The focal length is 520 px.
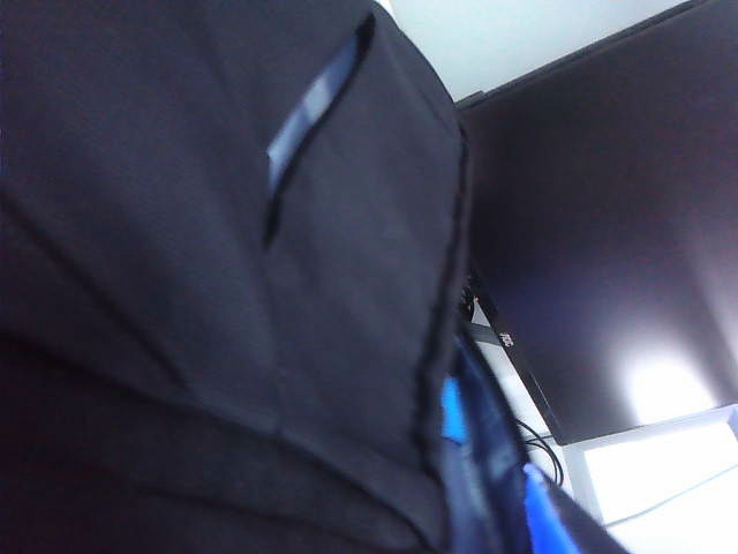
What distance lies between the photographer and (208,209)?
5.16 inches

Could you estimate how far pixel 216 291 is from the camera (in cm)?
12.8

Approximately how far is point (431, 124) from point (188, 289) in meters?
0.184

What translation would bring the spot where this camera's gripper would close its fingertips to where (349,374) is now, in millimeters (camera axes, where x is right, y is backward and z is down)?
(-1, -89, -4)

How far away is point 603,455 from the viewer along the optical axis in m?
0.882

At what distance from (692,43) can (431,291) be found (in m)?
0.245

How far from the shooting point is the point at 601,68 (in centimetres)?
34.6

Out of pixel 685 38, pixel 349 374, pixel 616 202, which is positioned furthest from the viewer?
pixel 616 202

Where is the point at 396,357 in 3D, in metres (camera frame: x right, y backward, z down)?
(0.007, -0.212, 0.032)

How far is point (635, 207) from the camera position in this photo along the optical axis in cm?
42.8

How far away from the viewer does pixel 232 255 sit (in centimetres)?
13.5

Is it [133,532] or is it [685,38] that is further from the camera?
[685,38]

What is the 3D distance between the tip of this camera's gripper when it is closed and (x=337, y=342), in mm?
88

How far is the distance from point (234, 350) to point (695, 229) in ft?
1.437

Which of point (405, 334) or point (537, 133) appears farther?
point (537, 133)

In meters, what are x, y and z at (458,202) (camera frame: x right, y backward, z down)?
(0.045, -0.293, -0.043)

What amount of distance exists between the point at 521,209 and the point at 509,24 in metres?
0.143

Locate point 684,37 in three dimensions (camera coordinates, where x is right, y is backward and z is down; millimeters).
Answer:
(191, -328, -151)

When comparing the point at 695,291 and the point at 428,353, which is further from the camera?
the point at 695,291

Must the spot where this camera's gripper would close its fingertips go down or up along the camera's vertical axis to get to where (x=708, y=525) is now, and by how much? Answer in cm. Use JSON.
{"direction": "down", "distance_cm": 32.2}

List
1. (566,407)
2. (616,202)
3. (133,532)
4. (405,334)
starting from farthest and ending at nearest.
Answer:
(566,407)
(616,202)
(405,334)
(133,532)

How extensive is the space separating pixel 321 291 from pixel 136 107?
8.0 centimetres

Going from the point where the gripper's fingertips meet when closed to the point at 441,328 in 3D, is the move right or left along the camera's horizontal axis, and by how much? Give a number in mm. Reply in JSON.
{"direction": "right", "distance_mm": 39}

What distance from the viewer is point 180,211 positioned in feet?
0.405

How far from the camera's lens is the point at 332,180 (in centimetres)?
19.1

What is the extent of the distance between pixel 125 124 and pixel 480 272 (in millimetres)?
408

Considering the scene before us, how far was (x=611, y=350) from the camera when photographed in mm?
575
